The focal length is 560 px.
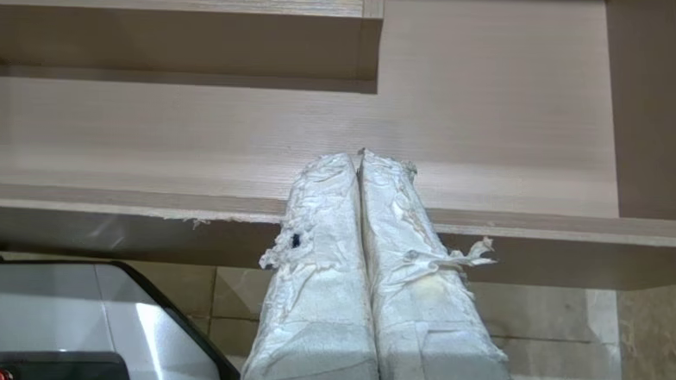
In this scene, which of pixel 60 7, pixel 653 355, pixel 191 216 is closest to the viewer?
pixel 191 216

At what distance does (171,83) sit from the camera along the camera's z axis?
0.56m

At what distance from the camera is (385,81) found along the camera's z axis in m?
0.57

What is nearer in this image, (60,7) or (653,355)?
(60,7)

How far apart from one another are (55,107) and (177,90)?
5.02 inches

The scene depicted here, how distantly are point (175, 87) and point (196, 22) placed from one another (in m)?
0.11

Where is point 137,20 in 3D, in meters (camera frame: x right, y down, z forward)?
(-0.176, -0.149, 0.475)

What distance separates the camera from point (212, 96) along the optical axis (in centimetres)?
56.1

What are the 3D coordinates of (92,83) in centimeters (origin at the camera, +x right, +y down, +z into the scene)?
(-25.7, -11.2, 56.3)

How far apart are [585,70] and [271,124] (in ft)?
1.07

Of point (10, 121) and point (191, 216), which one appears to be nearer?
point (191, 216)

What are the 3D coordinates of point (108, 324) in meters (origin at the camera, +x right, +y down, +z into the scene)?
(-0.219, 0.127, 0.510)

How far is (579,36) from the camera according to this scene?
1.931 feet

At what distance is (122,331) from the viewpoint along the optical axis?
509 millimetres

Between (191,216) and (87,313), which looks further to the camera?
(87,313)

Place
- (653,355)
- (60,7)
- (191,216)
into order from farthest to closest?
1. (653,355)
2. (60,7)
3. (191,216)

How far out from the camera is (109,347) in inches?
19.86

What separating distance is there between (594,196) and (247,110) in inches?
13.76

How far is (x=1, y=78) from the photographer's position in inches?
22.18

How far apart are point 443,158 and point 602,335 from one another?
0.38 m

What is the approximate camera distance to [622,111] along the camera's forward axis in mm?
551

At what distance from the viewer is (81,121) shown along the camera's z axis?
553mm

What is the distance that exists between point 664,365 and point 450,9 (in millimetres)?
469
